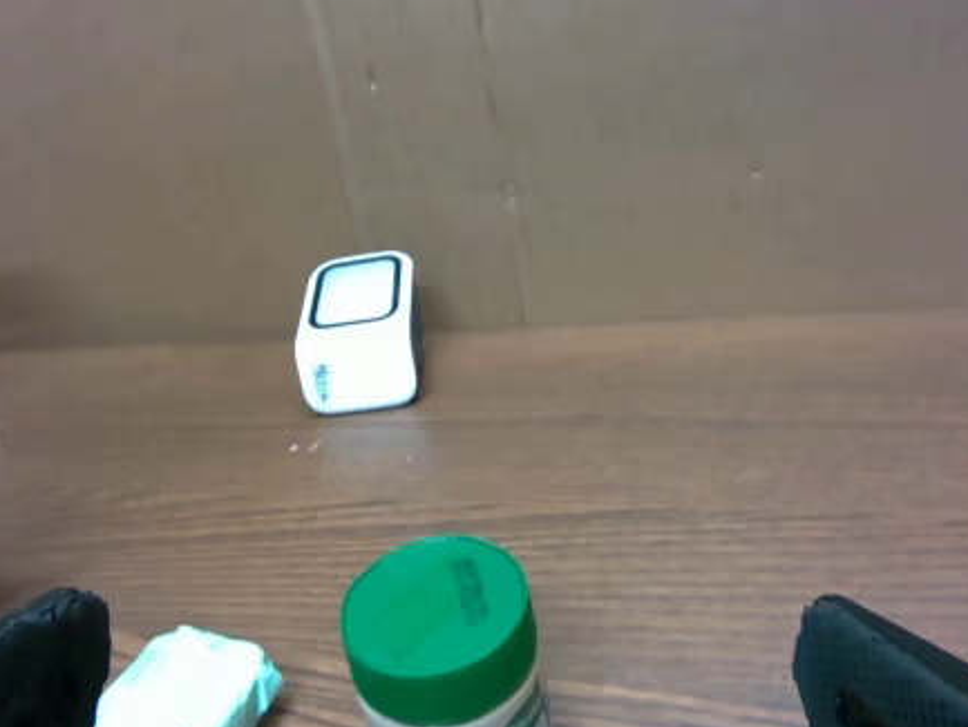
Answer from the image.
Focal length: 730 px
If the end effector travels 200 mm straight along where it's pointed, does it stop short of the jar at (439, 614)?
no
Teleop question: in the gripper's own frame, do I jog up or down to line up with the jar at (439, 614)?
down
